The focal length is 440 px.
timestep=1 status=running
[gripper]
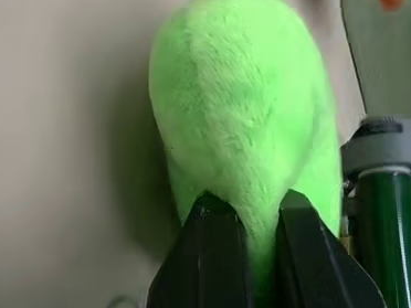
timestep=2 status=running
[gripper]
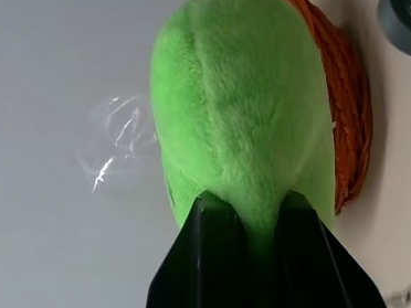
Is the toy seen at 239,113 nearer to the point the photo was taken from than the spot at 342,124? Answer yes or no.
yes
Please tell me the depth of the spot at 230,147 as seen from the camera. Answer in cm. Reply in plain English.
The distance between the camera and the spot at 230,147 comes out to 7.7 cm.
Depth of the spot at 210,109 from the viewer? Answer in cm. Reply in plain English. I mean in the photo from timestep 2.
The spot at 210,109 has a depth from the camera of 7.8 cm.
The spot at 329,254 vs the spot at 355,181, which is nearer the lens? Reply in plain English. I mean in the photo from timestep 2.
Looking at the spot at 329,254 and the spot at 355,181, the camera sits closer to the spot at 329,254.
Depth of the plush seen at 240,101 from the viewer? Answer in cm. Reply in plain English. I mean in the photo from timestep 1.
From where the picture was taken, the plush seen at 240,101 is about 7.8 cm away.
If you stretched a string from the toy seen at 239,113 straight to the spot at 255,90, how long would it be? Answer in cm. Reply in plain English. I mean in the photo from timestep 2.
In the real scene, the toy seen at 239,113 and the spot at 255,90 are separated by 0.5 cm, point to point.
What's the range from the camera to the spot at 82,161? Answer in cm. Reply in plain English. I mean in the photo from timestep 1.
In camera coordinates, the spot at 82,161 has a depth of 10.0 cm.
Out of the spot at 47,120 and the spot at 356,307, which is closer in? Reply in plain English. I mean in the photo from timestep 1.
Looking at the spot at 47,120 and the spot at 356,307, the camera sits closer to the spot at 356,307.
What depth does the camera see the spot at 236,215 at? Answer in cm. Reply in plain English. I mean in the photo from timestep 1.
Along the camera's viewing axis, the spot at 236,215 is 7.6 cm out.
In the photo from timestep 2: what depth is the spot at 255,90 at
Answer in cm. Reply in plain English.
The image puts the spot at 255,90 at a depth of 7.8 cm.
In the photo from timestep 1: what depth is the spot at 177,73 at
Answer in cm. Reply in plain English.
In camera coordinates, the spot at 177,73 has a depth of 8.2 cm.
